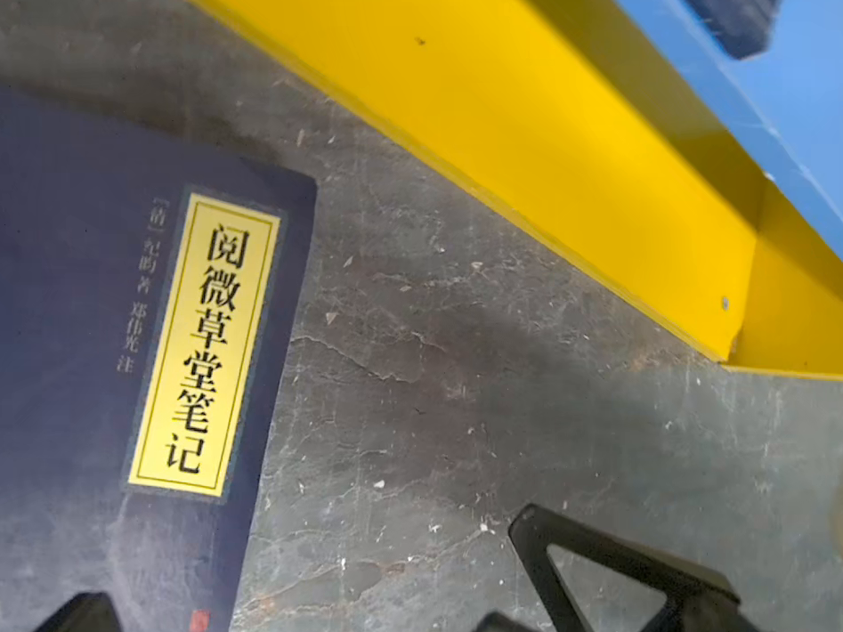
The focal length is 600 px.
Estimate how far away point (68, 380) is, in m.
0.19
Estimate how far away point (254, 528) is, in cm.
24.0
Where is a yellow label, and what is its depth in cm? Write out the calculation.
Location: (197, 391)
Opposite edges: (158, 337), (251, 357)
Span in pixels = √((251 - 158)² + (357 - 337)²) = 95 px
True span ≈ 3.2 cm
Distance = focal length · true span / span in pixels = 600 · 3.2 / 95 = 20.2 cm
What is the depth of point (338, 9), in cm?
25.2
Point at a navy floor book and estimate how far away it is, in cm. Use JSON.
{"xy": [30, 421], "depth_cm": 18.9}
